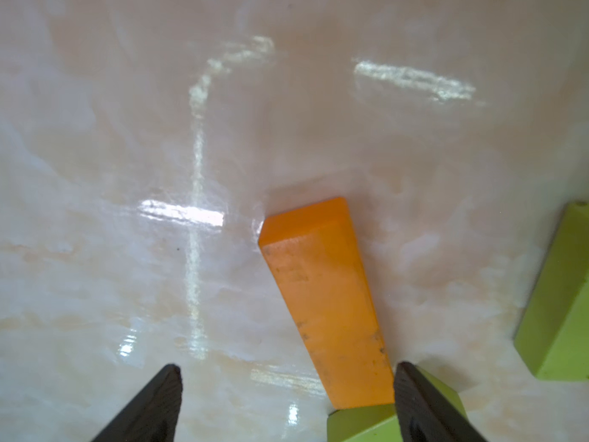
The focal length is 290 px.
Prompt: Using depth, how far is the loose orange block at (325, 299) from the spot at (204, 83)? A rough figure will do.
Response: Looks like 73 millimetres.

Prompt: Checking: how far is the loose orange block at (325, 299) from my camera right now? A rough figure will do.
Response: Depth: 96 millimetres.

Prompt: Estimate the distance from the camera to the spot at (152, 372). A rough figure will do.
Response: Around 150 millimetres.

Prompt: Given 80 millimetres, is the spot at (192, 326) nearer the camera than that? Yes or no?
Response: no

